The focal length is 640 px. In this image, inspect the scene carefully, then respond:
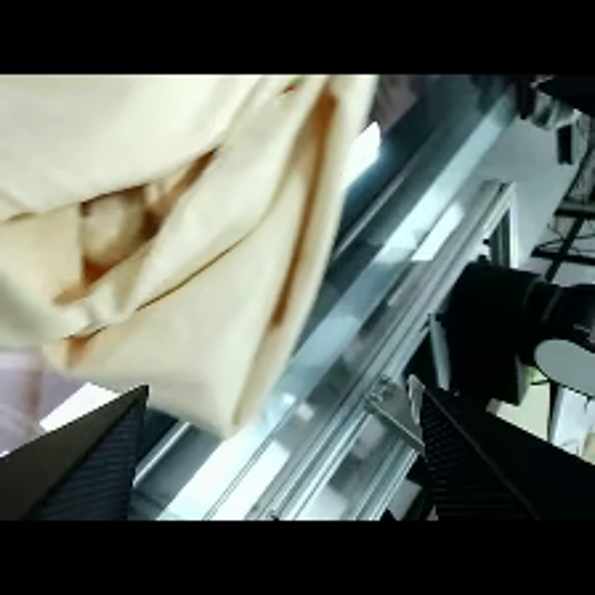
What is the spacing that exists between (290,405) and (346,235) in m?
0.151

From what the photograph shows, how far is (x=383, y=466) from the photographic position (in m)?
0.625

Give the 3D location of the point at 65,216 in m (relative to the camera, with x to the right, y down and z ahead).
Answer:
(-0.099, -0.043, 0.298)

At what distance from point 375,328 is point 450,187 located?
17.5 cm

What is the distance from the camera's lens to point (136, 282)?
12.68 inches

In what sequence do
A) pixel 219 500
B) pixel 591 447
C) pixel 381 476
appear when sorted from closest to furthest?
pixel 219 500 → pixel 381 476 → pixel 591 447

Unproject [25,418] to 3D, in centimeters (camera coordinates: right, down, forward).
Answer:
(-12.1, 5.3, 30.6)

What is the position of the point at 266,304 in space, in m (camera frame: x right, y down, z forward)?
(-0.007, -0.002, 0.401)

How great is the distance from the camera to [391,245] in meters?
0.558

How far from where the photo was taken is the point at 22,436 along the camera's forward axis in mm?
306

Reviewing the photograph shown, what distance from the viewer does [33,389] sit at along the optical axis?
0.307m

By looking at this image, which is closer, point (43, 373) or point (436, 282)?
point (43, 373)

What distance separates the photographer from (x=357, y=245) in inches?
21.05

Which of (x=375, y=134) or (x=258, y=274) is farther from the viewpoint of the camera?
(x=375, y=134)

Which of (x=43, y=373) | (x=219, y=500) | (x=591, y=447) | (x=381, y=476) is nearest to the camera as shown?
(x=43, y=373)

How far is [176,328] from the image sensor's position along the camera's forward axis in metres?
0.348

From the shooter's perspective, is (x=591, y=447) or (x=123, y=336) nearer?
(x=123, y=336)

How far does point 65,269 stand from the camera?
304 millimetres

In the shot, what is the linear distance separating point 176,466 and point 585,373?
0.381 meters

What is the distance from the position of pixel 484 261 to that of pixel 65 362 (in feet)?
1.628

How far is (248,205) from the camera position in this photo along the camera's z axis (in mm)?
361

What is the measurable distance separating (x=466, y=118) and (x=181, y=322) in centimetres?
44.6

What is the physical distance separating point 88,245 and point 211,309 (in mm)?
80
